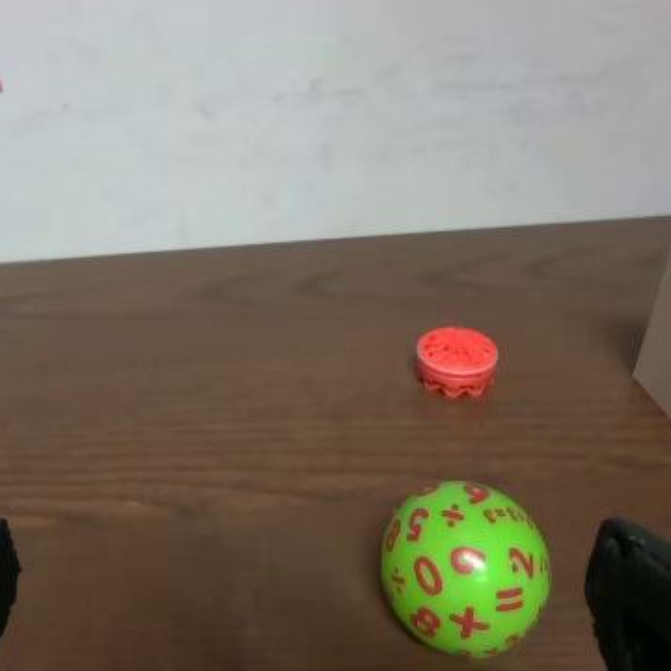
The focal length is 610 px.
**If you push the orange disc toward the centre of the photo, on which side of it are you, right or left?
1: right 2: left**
1

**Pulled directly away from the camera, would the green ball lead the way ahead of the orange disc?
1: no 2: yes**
1

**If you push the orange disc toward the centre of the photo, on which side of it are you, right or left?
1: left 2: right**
2

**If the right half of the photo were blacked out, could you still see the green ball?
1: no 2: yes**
1

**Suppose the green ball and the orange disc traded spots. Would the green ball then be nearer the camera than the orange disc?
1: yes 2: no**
2

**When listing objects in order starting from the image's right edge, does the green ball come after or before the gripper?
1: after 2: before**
2

